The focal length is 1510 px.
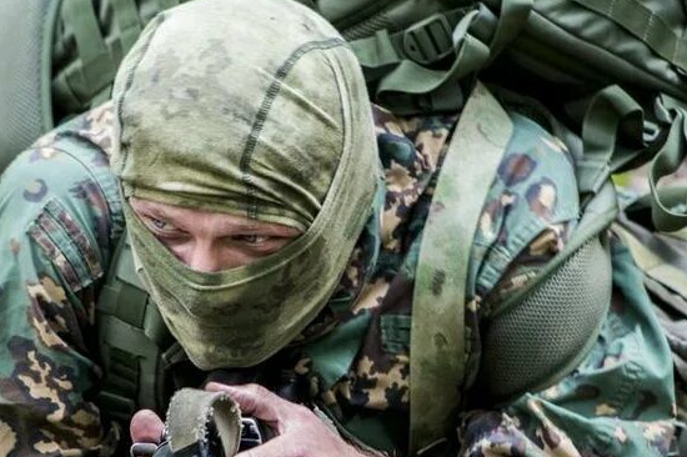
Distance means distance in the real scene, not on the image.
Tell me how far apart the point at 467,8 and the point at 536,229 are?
49cm

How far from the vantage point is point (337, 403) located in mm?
3217

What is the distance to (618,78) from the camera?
3414mm

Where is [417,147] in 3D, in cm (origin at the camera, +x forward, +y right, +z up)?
(330, 16, 17)

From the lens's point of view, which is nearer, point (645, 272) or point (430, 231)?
point (430, 231)

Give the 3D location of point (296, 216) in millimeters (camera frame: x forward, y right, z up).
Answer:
(2814, -87, 22)

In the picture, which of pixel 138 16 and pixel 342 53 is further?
pixel 138 16

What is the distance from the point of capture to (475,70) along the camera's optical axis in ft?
10.6

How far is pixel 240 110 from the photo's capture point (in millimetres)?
2760

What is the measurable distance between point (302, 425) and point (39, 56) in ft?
4.35

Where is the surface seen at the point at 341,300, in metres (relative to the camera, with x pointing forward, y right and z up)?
(3.13, 0.00, -0.15)

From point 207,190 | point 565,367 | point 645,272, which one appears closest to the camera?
point 207,190

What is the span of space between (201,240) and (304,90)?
34cm

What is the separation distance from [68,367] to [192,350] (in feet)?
1.04

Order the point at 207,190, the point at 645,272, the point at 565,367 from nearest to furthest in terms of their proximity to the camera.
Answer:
the point at 207,190 < the point at 565,367 < the point at 645,272

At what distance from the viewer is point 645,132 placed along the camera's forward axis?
11.3 feet

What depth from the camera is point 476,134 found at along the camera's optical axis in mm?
3246

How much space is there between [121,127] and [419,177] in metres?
0.70

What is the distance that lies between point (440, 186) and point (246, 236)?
1.72 feet

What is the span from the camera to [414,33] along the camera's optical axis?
3.26 m

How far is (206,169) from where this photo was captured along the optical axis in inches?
108

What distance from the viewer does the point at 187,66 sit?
281cm
